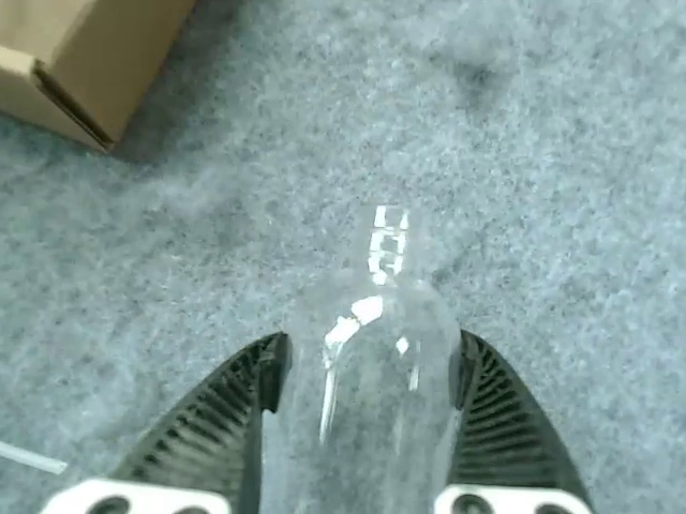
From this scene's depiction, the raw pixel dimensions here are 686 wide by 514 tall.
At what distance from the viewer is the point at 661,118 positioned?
16.2cm

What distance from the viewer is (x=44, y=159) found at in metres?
0.151

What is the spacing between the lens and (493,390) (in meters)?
0.104

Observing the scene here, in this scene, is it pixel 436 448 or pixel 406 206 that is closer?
pixel 436 448

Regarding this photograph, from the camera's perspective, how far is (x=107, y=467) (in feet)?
0.438

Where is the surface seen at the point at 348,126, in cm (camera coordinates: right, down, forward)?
(-0.2, -4.3, 15.7)

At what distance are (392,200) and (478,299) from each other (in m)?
0.040

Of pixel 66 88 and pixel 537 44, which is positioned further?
pixel 537 44

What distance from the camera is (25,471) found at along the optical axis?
0.434 ft

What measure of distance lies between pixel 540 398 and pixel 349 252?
0.071m

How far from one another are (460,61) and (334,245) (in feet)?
0.252

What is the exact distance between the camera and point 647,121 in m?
0.162

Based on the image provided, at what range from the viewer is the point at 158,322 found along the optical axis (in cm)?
14.2

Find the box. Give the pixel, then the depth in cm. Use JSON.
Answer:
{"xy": [75, 64], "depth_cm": 12.1}

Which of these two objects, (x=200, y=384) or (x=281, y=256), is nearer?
(x=200, y=384)

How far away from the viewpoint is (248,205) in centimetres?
15.1

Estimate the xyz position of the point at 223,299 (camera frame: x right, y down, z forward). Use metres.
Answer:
(-0.039, 0.012, 0.144)

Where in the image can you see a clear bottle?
[370, 365]

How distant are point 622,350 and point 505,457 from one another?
81mm
